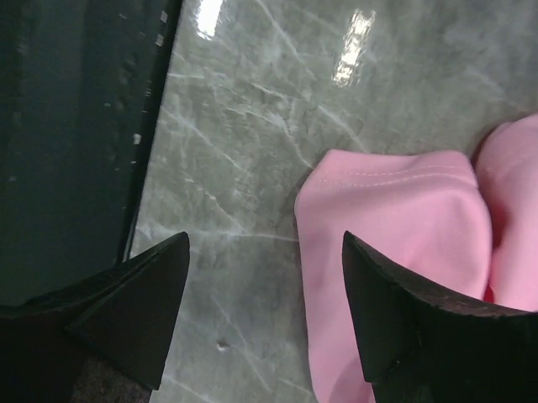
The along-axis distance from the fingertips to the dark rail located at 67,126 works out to 6.0 centimetres.
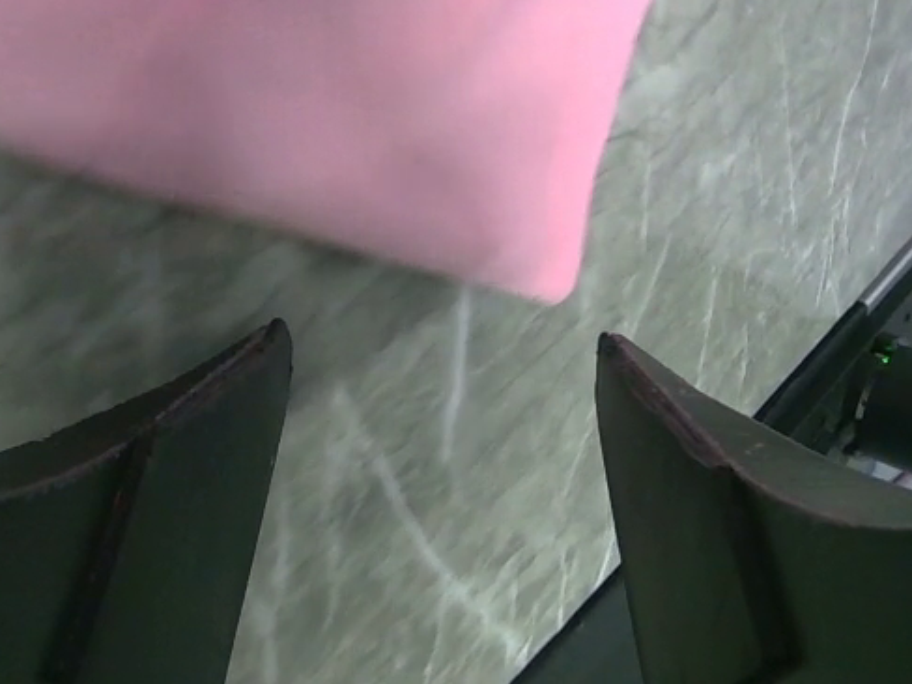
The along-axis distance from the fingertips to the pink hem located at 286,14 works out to 4.4 centimetres.
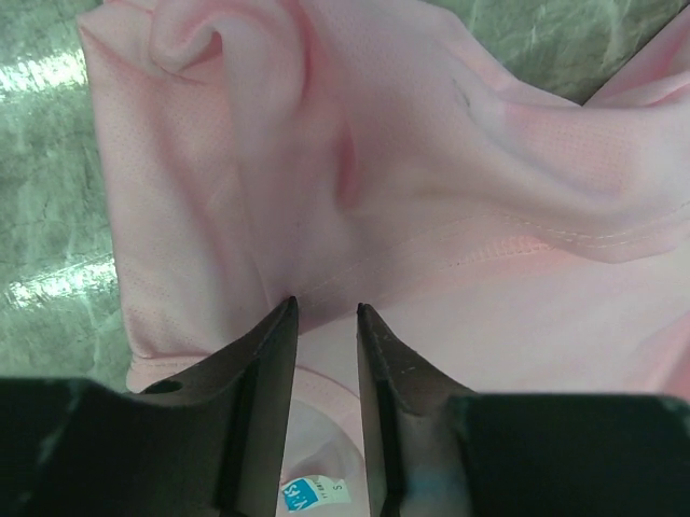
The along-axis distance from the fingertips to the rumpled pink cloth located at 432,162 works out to 0.9 centimetres.
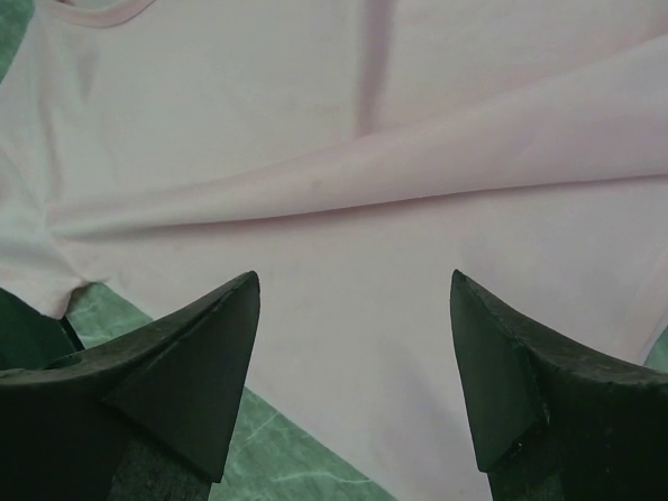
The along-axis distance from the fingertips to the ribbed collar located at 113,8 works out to 28.3 centimetres.
